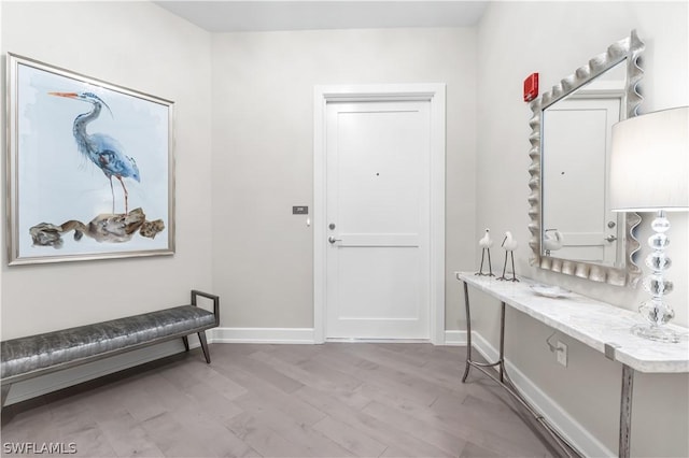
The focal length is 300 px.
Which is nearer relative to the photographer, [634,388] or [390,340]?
[634,388]

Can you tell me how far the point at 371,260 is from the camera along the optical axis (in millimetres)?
2764

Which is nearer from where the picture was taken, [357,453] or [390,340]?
[357,453]

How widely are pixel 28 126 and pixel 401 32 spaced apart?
275 cm

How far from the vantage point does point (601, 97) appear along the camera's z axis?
131cm

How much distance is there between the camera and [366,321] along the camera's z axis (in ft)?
9.03

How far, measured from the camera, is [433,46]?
103 inches

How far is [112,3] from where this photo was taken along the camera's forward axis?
2125mm

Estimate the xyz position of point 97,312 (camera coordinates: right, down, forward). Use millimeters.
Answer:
(-1710, 578, 2062)

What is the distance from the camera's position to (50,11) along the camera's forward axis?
1856 mm

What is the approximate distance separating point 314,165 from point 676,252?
2258mm

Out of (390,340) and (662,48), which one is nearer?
(662,48)

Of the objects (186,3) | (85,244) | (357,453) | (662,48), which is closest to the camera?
(662,48)

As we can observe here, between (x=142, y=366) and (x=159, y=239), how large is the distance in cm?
96

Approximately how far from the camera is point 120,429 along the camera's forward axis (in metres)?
1.56

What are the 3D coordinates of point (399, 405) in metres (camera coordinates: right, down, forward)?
(0.33, 1.04, 1.75)

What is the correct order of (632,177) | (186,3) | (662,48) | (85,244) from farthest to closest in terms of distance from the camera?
(186,3)
(85,244)
(662,48)
(632,177)

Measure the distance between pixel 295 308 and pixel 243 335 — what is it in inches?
21.2

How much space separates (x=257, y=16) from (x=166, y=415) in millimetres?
2954

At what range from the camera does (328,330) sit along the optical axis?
2.75m

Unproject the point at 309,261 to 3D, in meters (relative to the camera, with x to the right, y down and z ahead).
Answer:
(-0.32, 0.30, 2.71)

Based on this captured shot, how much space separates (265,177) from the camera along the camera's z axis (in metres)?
2.71

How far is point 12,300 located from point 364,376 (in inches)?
86.4
